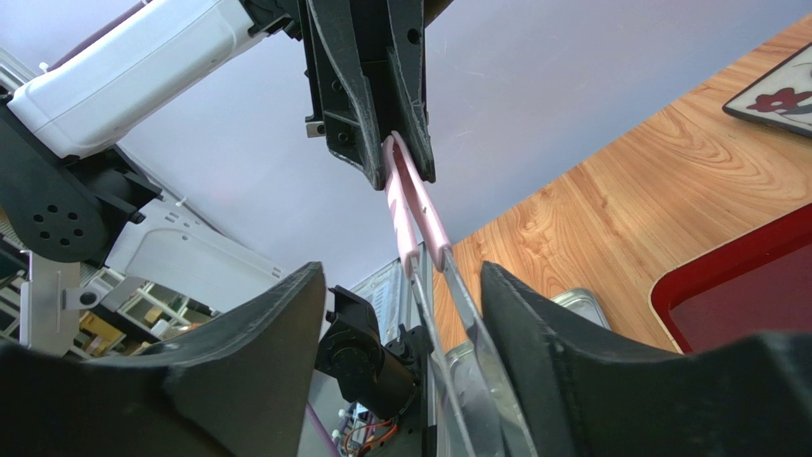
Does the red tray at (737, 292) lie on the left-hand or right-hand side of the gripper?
The answer is right.
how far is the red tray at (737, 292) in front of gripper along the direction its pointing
0.075 meters in the pointing direction.
